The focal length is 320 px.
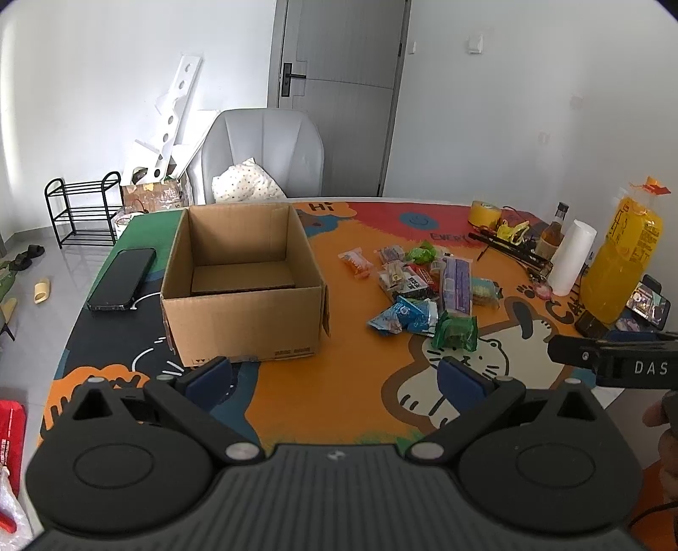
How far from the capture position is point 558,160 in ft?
2.625

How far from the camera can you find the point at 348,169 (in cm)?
215.2

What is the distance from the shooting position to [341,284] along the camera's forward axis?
1.523ft

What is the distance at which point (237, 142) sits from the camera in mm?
1085

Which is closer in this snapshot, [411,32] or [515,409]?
[515,409]

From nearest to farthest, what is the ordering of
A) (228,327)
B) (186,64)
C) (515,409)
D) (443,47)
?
1. (515,409)
2. (228,327)
3. (443,47)
4. (186,64)

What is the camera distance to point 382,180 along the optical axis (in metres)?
2.247

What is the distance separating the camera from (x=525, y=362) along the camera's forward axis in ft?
1.188

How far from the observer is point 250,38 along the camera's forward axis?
4.774 feet

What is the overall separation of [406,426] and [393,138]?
2117 millimetres

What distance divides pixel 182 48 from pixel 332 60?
0.967 meters

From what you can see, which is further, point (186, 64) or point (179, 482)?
point (186, 64)

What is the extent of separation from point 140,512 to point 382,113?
229.2 cm

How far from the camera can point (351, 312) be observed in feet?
1.364

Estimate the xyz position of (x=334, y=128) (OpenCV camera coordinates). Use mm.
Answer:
(-6, -1051, 1950)

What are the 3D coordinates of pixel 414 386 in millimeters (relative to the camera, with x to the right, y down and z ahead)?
(87, 111, 325)

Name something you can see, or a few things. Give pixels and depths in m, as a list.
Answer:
- black phone [123, 279]: 0.397 m
- grey chair [263, 156]: 1.153 m
- colourful table mat [360, 373]: 0.334 m
- long purple pack [457, 286]: 0.429 m
- green packet [456, 331]: 0.365 m

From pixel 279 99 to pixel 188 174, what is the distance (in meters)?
0.752
